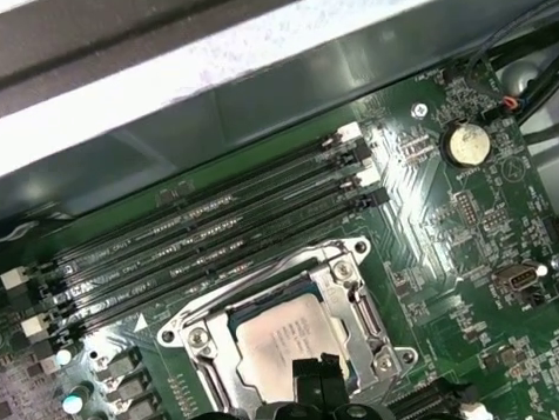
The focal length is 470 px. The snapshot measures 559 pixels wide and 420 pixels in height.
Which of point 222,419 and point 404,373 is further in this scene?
point 404,373

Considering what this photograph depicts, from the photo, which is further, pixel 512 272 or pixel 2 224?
pixel 512 272

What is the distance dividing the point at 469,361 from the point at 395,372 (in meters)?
0.038

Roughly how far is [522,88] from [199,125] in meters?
0.182

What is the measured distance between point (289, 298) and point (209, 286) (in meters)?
0.035

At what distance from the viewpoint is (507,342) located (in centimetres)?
22.1

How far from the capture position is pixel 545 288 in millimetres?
223

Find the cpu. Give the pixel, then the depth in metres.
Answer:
(282, 337), 0.203 metres

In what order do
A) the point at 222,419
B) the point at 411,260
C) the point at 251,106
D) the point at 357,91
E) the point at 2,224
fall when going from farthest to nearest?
the point at 411,260
the point at 357,91
the point at 2,224
the point at 251,106
the point at 222,419

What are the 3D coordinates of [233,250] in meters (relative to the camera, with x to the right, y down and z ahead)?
(-0.020, 0.018, 0.207)

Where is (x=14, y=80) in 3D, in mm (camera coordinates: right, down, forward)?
(-33, -16, 58)

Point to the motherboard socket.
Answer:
[358, 297]

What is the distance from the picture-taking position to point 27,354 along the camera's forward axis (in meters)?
0.201

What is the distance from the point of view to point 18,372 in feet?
0.658

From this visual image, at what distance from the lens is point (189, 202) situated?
0.205m

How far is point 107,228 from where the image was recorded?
0.666ft

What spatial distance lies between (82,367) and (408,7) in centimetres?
19.8

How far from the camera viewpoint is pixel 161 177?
19.8cm

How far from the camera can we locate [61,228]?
0.202 meters
